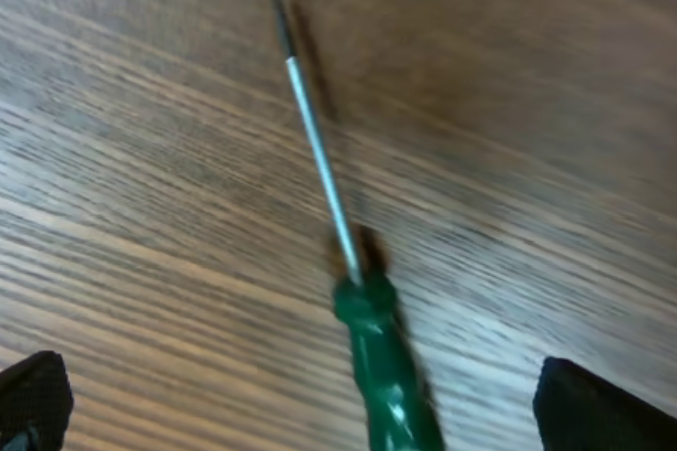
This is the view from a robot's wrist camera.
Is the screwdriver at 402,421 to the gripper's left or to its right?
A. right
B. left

A

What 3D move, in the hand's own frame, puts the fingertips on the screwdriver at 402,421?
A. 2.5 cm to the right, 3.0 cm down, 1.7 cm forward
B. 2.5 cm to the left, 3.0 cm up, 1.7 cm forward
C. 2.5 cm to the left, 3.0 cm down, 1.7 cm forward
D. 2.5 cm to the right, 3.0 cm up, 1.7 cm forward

A

